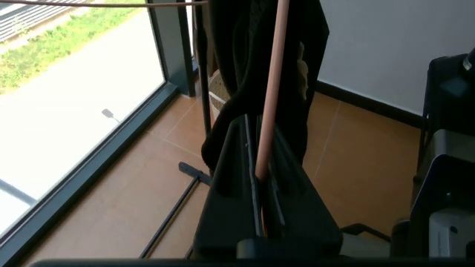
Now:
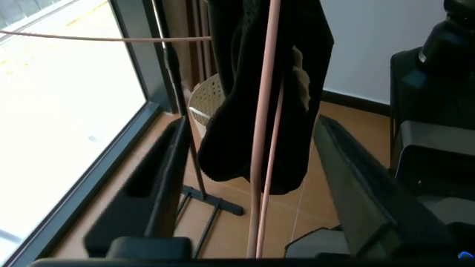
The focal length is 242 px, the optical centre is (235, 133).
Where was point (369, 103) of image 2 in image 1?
[390, 109]
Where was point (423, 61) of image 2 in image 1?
[467, 68]
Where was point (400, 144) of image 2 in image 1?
[431, 153]
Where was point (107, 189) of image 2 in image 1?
[119, 164]
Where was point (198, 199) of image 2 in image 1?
[206, 185]
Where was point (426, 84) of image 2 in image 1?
[467, 93]
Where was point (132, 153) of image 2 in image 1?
[146, 132]
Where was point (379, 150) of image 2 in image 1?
[394, 158]
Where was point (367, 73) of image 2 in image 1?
[392, 77]
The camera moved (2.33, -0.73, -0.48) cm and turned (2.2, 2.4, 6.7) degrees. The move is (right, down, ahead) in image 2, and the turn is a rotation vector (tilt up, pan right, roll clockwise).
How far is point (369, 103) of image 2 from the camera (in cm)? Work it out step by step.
In image 1: (390, 109)
Lens distortion: small
Without the rotation = (390, 109) rotated by (-2.2, -2.4, -6.7) degrees = (372, 102)
Shift in x = 372 - 369 = 3 px, too small to triangulate
Depth ≈ 151.8 cm
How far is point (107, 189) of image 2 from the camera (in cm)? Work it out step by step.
In image 1: (119, 164)
Lens distortion: small
Without the rotation = (119, 164) rotated by (-2.2, -2.4, -6.7) degrees = (111, 189)
Shift in x = 111 - 107 = 4 px, too small to triangulate
Depth ≈ 124.8 cm
